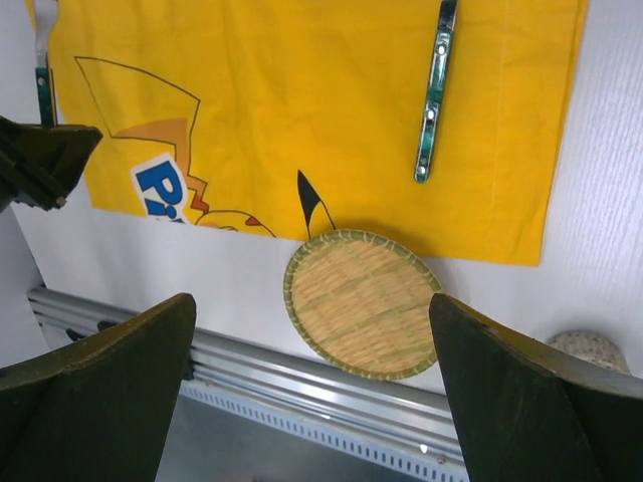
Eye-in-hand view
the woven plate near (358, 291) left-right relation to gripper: right
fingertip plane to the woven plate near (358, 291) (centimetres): 15
